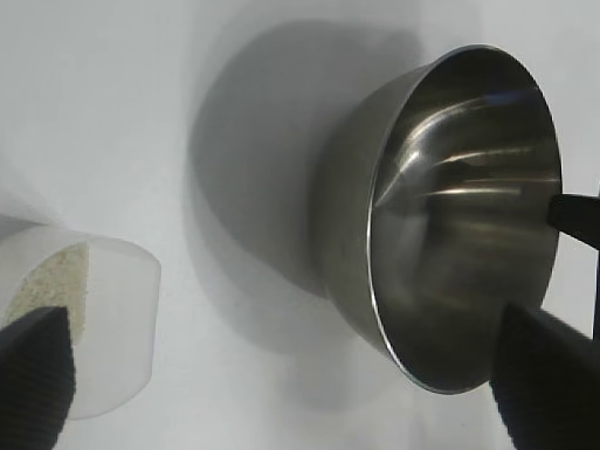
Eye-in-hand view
Taking depth into account, point column 183, row 236 and point column 18, row 426 are 9.8 in apart.
The camera sees point column 89, row 268 at a depth of 10.0 in.
From the look of it, point column 18, row 426 is 4.0 in from the camera.
